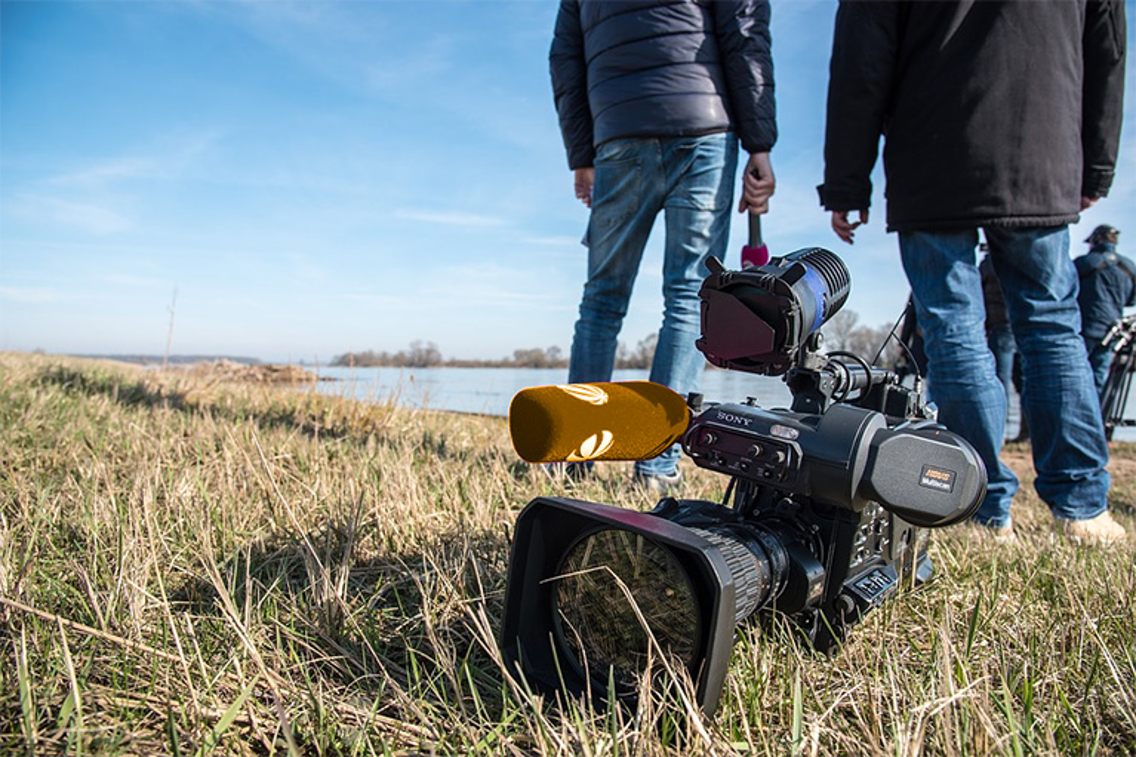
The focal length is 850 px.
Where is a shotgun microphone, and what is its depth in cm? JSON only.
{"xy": [596, 421], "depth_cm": 75.1}
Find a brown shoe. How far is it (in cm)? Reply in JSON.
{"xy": [1093, 531], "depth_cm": 157.7}
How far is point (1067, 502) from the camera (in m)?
1.611
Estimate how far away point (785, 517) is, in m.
0.867
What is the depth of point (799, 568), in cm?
81.9
